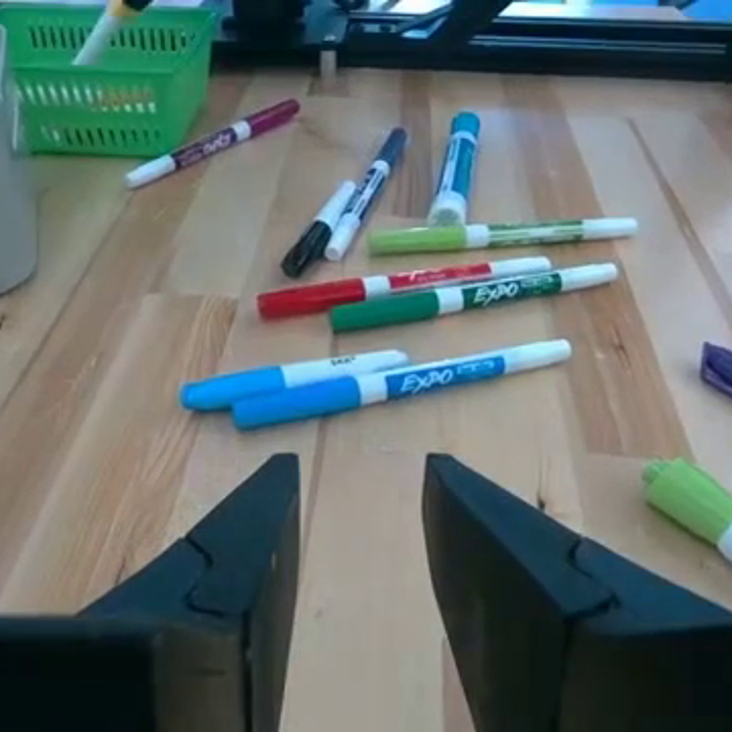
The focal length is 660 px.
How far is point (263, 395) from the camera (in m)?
0.246
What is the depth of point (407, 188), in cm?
37.8
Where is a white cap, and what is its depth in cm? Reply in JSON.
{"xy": [153, 169], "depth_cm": 38.1}
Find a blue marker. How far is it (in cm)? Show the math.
Location: (338, 395)
Edge pixels: (235, 415), (570, 348)
Apparent span = sqrt((570 - 235)^2 + (415 - 348)^2) = 342 px
True span ≈ 13.9 cm
Distance from the camera = focal length * true span / apparent span = 660 * 13.9 / 342 = 26.8 cm
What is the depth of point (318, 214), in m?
0.334
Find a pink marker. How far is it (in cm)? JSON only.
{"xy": [249, 129], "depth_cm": 42.1}
